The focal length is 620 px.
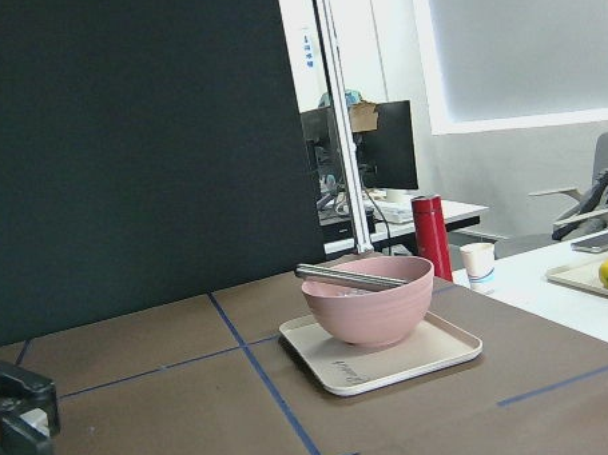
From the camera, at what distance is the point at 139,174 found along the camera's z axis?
4.428 feet

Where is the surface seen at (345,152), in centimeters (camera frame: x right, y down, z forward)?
(9.5, -17.3, 143.1)

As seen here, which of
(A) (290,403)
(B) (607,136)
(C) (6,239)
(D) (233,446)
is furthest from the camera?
(B) (607,136)

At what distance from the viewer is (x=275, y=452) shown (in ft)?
2.216

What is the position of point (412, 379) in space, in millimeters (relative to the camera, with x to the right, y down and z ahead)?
(136, 192, 793)

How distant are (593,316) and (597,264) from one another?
30.1 centimetres

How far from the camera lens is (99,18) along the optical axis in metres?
1.288

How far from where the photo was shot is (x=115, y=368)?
102.2 cm

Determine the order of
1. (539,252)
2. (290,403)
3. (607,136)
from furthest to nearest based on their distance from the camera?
(607,136), (539,252), (290,403)

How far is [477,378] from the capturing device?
0.767m

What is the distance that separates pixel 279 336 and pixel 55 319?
0.577m

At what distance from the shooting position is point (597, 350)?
2.574 feet

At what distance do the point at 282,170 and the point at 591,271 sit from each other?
27.72 inches

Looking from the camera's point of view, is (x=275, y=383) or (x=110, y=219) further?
(x=110, y=219)

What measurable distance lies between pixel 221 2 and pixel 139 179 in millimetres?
440

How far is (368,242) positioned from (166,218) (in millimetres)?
471

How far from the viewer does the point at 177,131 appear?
1.368 m

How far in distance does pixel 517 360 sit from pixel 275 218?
30.39 inches

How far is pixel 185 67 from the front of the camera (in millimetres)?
1360

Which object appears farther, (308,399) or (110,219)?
(110,219)

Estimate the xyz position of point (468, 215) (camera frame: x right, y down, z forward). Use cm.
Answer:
(58.7, -4.4, 226.1)

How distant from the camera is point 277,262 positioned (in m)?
1.471
